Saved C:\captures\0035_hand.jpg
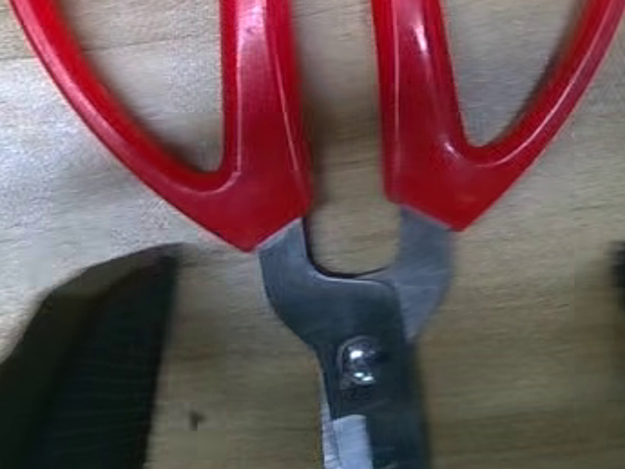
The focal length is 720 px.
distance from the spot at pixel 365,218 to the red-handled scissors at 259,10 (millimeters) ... 32
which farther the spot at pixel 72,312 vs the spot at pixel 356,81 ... spot at pixel 356,81
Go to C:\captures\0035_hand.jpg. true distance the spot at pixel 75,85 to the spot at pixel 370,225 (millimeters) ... 45
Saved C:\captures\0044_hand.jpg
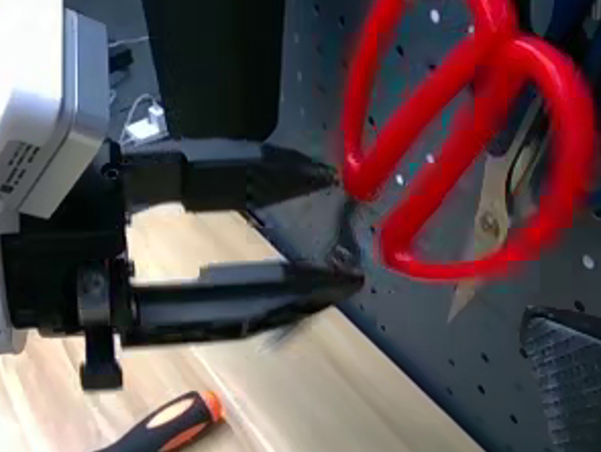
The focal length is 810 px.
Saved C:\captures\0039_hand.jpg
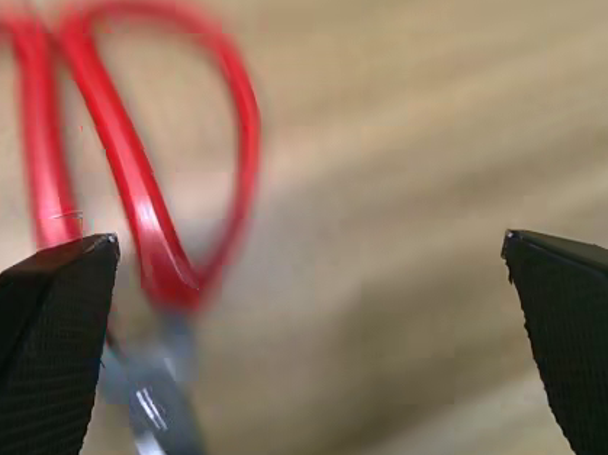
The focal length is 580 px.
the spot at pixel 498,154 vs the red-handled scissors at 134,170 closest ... red-handled scissors at 134,170
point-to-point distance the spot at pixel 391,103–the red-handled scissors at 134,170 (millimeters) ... 73
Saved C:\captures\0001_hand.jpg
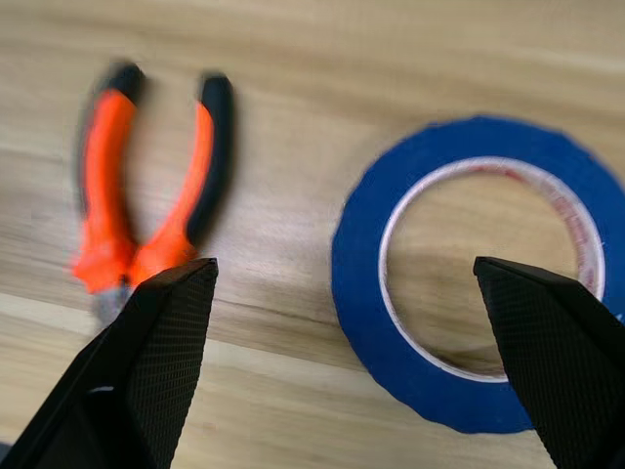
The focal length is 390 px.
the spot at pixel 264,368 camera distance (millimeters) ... 151
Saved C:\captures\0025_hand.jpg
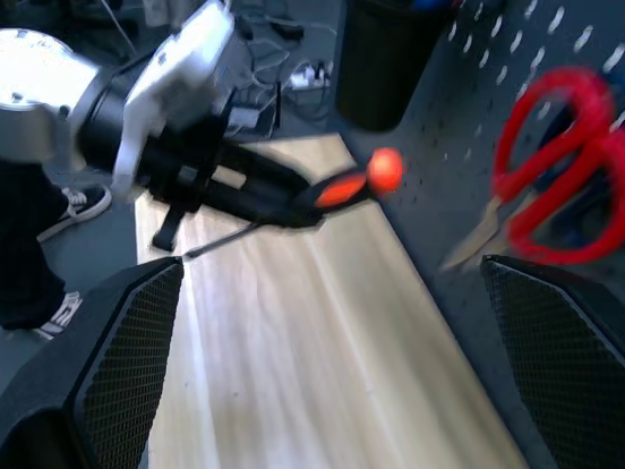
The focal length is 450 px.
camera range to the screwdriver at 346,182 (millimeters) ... 234
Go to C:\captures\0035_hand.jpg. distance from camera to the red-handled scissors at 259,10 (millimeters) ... 95
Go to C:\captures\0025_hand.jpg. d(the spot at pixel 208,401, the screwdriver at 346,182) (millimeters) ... 242
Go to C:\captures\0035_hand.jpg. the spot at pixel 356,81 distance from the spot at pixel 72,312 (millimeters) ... 50
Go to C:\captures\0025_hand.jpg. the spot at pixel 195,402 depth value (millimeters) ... 371
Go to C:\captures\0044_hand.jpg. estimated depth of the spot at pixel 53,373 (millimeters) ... 516
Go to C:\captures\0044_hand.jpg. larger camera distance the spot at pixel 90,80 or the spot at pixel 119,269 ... spot at pixel 119,269
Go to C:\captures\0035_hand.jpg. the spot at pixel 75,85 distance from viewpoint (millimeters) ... 99
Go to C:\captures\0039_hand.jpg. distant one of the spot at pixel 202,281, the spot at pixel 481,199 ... spot at pixel 481,199
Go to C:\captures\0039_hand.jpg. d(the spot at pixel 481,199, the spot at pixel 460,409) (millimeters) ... 57
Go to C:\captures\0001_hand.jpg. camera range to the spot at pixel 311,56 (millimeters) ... 164
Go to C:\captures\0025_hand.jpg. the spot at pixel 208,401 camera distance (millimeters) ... 372
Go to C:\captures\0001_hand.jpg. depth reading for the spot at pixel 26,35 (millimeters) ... 164
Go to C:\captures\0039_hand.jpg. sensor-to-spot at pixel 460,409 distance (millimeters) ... 150
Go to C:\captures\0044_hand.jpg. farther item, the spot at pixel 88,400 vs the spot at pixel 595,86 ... spot at pixel 88,400
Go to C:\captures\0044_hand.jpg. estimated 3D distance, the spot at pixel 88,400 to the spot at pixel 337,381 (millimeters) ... 157
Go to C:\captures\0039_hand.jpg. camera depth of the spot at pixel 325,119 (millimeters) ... 156
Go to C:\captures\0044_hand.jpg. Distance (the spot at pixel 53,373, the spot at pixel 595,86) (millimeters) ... 386
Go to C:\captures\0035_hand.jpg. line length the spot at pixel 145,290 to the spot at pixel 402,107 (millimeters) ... 42
